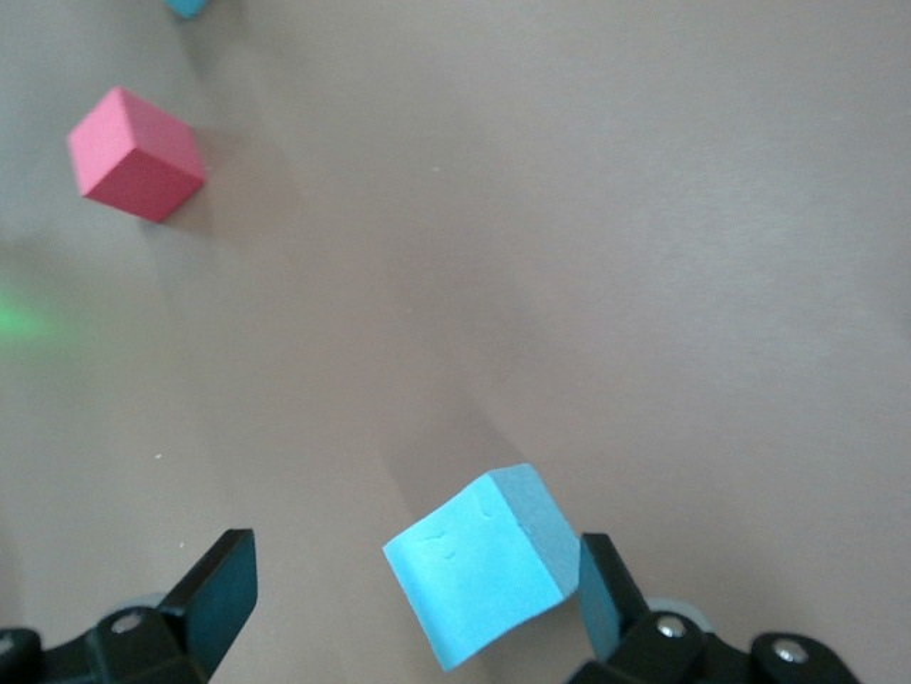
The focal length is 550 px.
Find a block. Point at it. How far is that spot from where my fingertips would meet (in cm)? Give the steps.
Where the fingertips would meet: at (422, 545), depth ≈ 16.4 cm
Block: at (137, 163), depth ≈ 38.1 cm
Forward = object depth − fingertip depth = 38.1 − 16.4 = 21.7 cm
Right of the fingertips ≈ -21.4 cm
Down from the fingertips ≈ -18.6 cm
Total distance = √(forward² + right² + down²) = √(21.7² + (-21.4)² + (-18.6)²) = 35.7 cm
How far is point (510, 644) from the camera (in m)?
0.27
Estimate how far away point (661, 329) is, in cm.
26.6
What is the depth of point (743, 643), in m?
0.23
